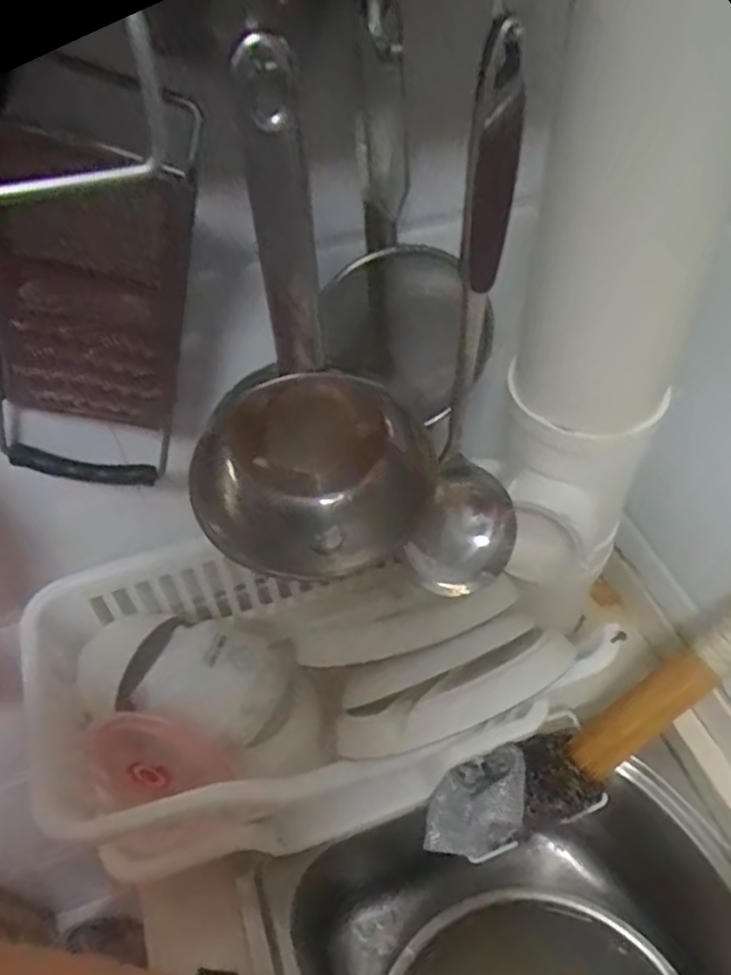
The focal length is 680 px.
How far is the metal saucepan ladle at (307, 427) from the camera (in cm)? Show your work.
Endpoints: (286, 40), (232, 561)
Real size ≈ 29.9 cm
Size in pixels = √((286 - 232)² + (561 - 40)²) = 524 px
Distance = focal length · real size / size in pixels = 680 · 29.9 / 524 = 38.8 cm
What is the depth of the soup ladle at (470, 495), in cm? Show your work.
Endpoints: (522, 27), (437, 596)
Real size ≈ 33.3 cm
Size in pixels = √((522 - 437)² + (596 - 27)²) = 575 px
Distance = focal length · real size / size in pixels = 680 · 33.3 / 575 = 39.4 cm
